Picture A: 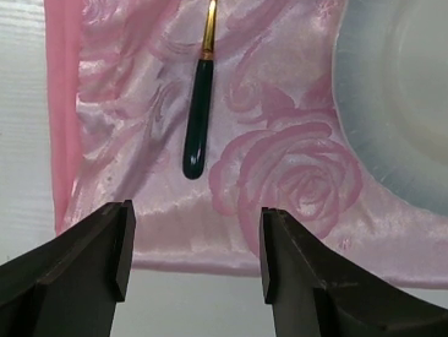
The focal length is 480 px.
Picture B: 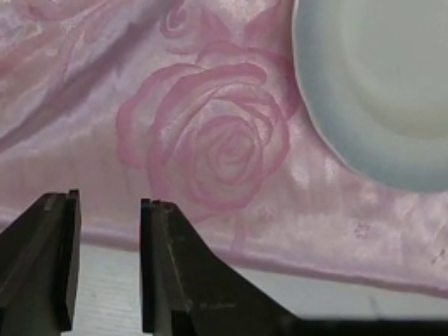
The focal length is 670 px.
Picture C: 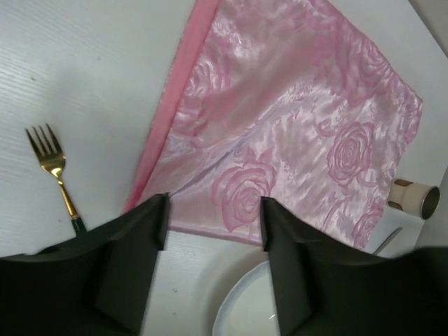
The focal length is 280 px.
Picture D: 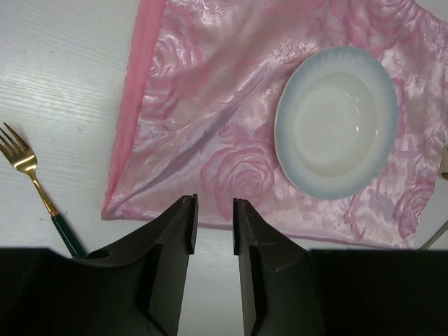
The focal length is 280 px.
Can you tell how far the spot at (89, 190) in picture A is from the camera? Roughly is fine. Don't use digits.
Three hundred thirty-two millimetres
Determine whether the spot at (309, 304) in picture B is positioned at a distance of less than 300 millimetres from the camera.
Nope
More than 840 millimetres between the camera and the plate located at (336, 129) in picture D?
Nope
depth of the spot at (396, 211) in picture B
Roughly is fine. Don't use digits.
Four hundred fifty-one millimetres
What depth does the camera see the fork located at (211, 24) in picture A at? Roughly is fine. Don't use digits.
Two hundred ninety-eight millimetres
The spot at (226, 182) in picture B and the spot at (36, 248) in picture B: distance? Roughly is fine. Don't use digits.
Two hundred eighty-six millimetres
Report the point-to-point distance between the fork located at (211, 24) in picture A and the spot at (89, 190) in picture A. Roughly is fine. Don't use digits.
One hundred thirty-nine millimetres
